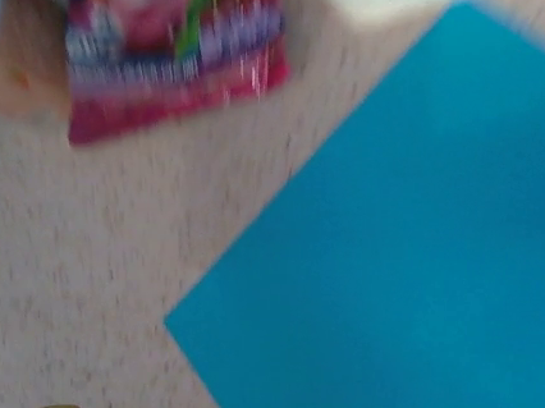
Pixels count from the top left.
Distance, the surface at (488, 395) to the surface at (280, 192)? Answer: 11.7 centimetres.
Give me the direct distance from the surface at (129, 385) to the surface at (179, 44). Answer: 16.1 centimetres.
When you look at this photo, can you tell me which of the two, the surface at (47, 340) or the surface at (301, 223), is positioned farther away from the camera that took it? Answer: The surface at (47, 340).
